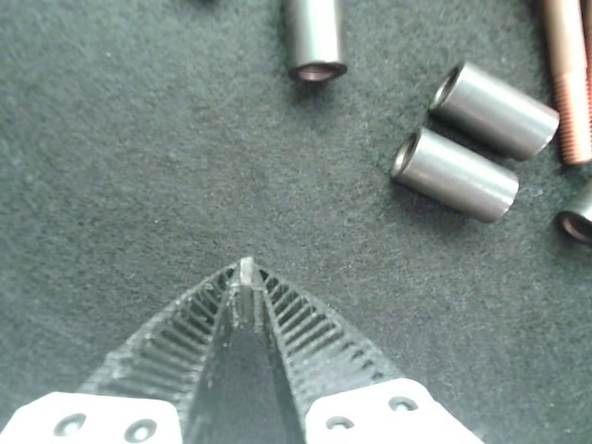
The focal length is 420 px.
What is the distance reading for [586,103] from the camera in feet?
0.479

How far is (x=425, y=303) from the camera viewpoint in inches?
5.87

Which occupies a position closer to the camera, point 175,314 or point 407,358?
point 175,314

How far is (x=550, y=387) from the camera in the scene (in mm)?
153

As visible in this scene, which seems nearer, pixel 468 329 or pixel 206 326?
pixel 206 326

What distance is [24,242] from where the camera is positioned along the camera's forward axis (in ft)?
0.451

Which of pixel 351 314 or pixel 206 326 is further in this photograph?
pixel 351 314

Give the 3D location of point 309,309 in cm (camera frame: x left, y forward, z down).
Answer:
(-0.6, 11.0, 2.5)

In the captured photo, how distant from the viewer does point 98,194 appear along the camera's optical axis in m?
0.139

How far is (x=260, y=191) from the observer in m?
0.143

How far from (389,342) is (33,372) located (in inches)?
4.72

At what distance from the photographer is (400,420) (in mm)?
75

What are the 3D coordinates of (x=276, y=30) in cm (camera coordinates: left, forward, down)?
(0.4, 14.3, -6.3)

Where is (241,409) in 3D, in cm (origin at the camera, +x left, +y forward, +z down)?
(1.6, 14.6, 6.7)

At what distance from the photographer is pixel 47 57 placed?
0.448ft

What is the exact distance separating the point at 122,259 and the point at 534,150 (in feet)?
0.465

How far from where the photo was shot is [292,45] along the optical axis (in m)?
0.133

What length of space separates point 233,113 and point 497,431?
14.6cm

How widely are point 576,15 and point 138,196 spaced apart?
0.529ft

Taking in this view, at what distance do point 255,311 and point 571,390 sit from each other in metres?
0.124

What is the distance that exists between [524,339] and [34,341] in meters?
0.169
